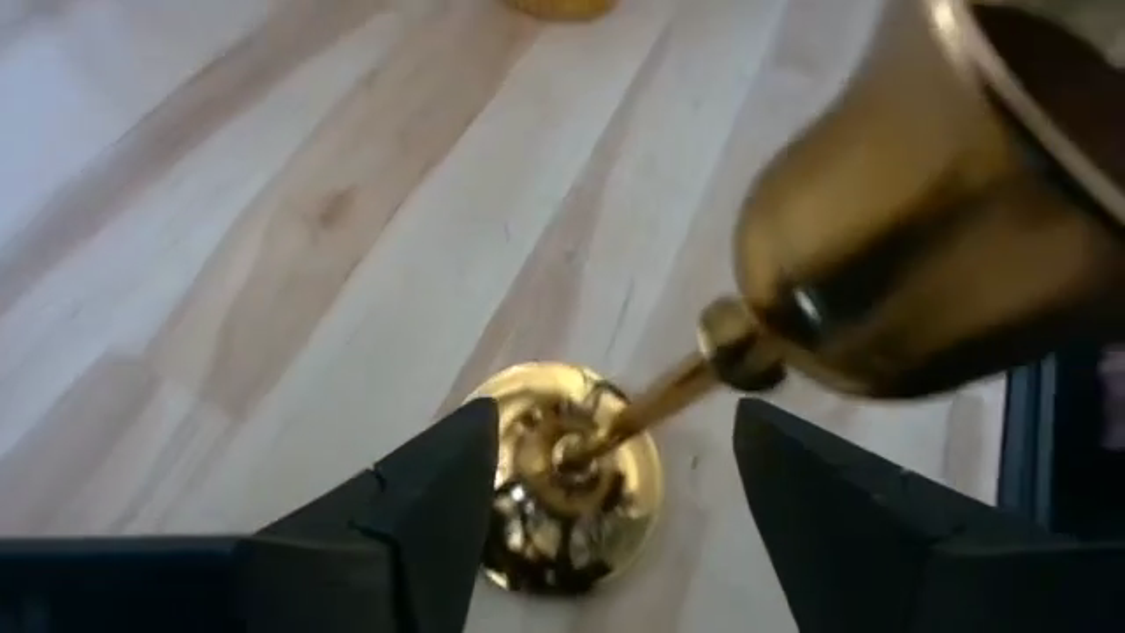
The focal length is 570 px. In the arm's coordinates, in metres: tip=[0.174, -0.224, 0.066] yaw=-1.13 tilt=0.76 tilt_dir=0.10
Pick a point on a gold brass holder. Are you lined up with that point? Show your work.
Gold brass holder: at (575, 512)
Going straight down, the gripper lands at: (548, 454)
Error right in the image ≈ 0.008 m
Error up in the image ≈ -0.015 m
Image right, in the arm's axes = (cos(yaw), sin(yaw)) = (cos(-1.13), sin(-1.13)) = (0.427, -0.904)
Image up, in the arm's axes = (-sin(yaw), cos(yaw)) = (0.904, 0.427)
Move = error right * image right + error up * image up = 0.008 * (0.427, -0.904) + (-0.015) * (0.904, 0.427) = (-0.010, -0.014) m
Goal = tip + move = (0.174, -0.224) + (-0.010, -0.014) = (0.164, -0.238) m
Length of the move = sqrt((-0.010)^2 + (-0.014)^2) = 0.017 m
Lined up (within 0.02 m)? 0.017 < 0.02, so yes
